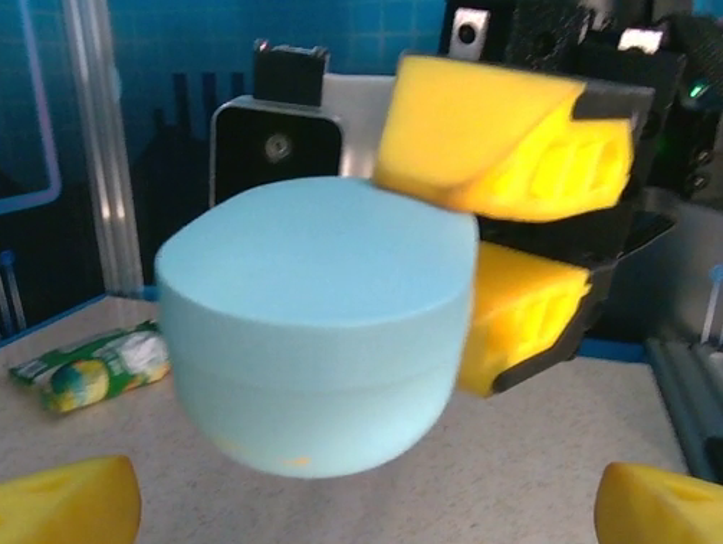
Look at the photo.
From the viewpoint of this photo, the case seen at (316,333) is 6.3 cm away.
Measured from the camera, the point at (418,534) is 36.5 cm away.
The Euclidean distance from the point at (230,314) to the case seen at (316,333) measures 1.0 cm.
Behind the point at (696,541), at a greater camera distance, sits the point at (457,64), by 2.7 cm.
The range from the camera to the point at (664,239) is 62.2 cm.
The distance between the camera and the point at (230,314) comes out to 6.4 cm.
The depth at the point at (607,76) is 14.1 cm.
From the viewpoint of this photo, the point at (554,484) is 41.2 cm away.
